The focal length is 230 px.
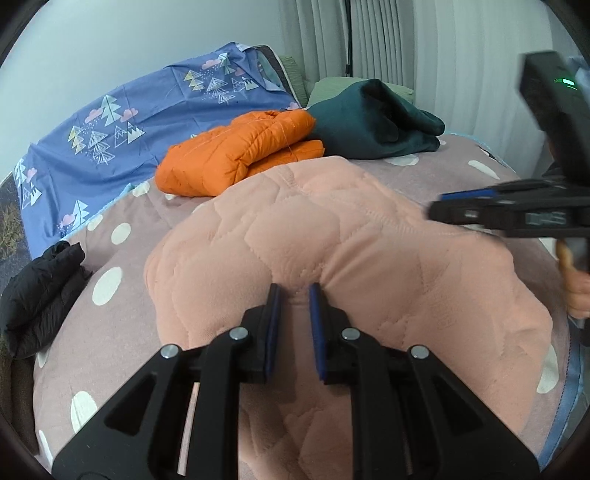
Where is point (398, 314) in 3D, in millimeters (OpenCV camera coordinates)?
(51, 39, 99)

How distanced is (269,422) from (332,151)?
42.7 cm

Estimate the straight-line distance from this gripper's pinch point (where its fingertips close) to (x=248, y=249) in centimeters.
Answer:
3.9

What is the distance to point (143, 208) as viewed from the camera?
0.533 metres

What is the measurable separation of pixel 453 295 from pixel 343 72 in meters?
1.375

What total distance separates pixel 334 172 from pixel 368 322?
0.422 ft

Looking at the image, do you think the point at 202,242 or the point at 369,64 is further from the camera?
the point at 369,64

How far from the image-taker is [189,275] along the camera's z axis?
0.411 ft

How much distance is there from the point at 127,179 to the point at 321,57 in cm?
123.7

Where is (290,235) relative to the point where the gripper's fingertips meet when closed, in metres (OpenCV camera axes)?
(-0.003, -0.035, 0.006)

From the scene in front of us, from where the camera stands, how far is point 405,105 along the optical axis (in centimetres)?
33.7

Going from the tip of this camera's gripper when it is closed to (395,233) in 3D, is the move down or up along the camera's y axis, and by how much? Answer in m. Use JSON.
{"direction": "up", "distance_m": 0.036}

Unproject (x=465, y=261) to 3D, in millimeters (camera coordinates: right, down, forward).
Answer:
(106, 16, 111)

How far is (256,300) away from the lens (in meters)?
0.114

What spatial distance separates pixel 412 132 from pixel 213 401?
47.1 cm

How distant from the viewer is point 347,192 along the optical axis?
0.163 metres

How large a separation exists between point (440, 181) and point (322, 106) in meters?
0.264

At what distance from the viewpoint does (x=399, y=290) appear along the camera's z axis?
4.13 inches

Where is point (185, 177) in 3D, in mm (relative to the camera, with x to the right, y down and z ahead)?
(-186, -99, 340)

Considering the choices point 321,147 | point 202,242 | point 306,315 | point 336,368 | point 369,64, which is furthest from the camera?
point 369,64

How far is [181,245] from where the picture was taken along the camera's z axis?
147 millimetres

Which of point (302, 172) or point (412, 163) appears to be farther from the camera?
point (412, 163)

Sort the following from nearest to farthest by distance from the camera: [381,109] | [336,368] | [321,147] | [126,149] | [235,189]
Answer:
[336,368] < [235,189] < [381,109] < [321,147] < [126,149]

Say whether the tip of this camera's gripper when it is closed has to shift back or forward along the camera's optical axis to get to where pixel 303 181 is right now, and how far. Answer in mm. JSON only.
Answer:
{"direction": "forward", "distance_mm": 53}

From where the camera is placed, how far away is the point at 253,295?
0.115 meters

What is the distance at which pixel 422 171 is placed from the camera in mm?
314
